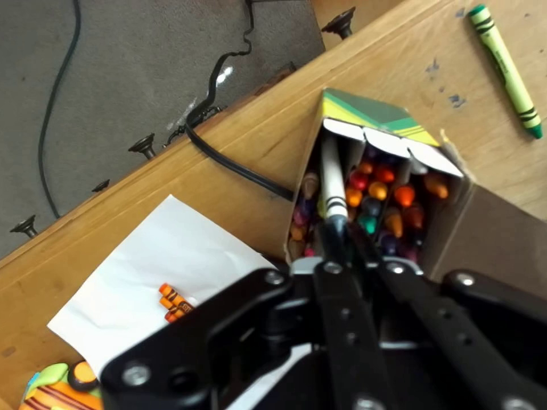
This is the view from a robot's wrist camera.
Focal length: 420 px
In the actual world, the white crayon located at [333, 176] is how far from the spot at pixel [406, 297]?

3.5 inches.

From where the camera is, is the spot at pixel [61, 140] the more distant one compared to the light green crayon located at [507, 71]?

Yes.

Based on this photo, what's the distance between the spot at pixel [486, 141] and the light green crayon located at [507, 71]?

1.7 inches.

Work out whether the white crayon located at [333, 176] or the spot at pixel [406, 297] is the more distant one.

The white crayon located at [333, 176].

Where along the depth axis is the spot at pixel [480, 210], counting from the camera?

5.9 inches.

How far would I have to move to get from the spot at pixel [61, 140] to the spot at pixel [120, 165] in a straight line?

6.9 inches.

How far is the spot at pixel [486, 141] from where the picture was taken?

10.7 inches.

